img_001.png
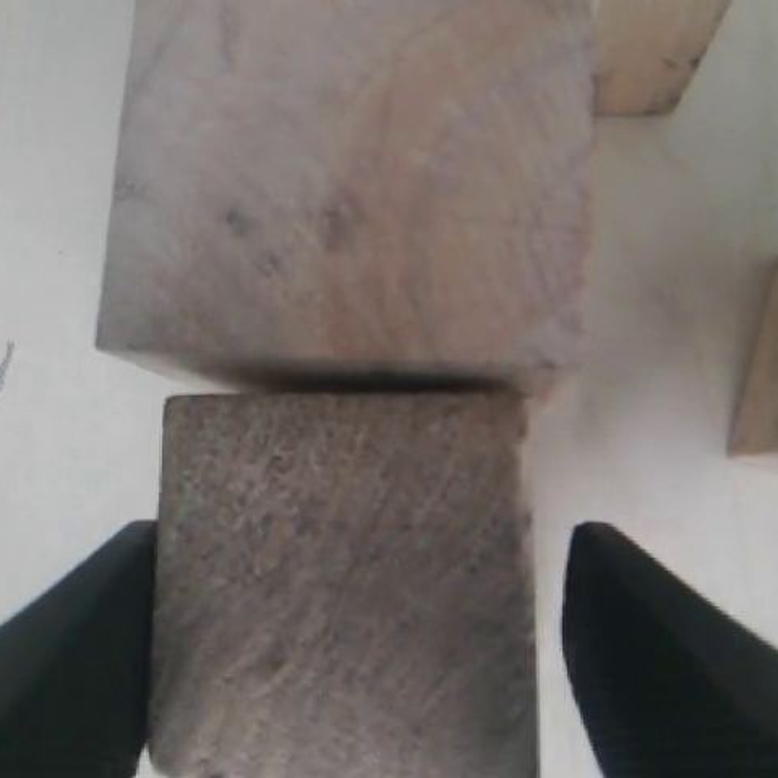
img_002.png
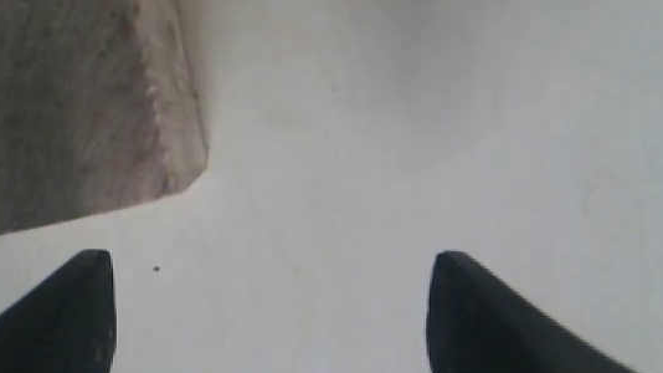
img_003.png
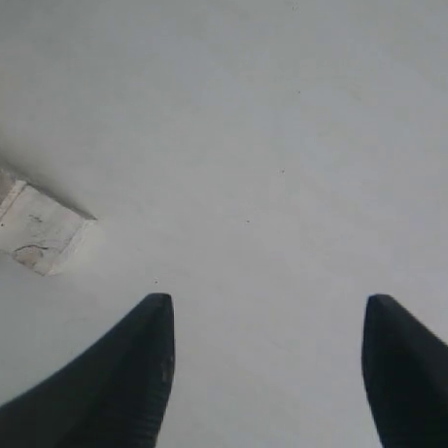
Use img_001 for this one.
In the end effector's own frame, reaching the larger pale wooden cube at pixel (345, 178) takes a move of 2 mm to the left, 59 mm up and 5 mm back.
